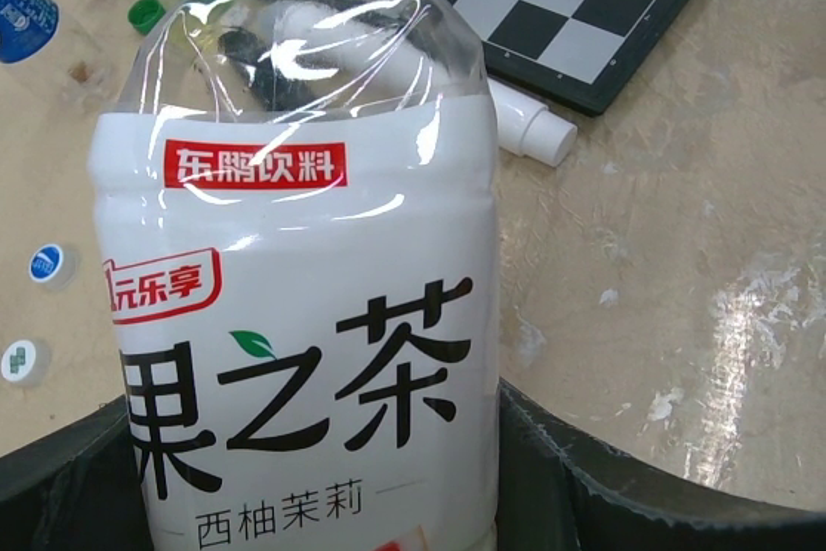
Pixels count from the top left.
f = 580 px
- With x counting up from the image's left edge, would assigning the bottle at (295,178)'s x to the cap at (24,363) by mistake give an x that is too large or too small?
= too large
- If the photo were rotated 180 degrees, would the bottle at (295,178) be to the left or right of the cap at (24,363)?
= left
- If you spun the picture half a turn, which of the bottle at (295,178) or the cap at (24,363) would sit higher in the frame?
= the cap
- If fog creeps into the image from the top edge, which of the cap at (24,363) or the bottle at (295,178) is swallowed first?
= the bottle
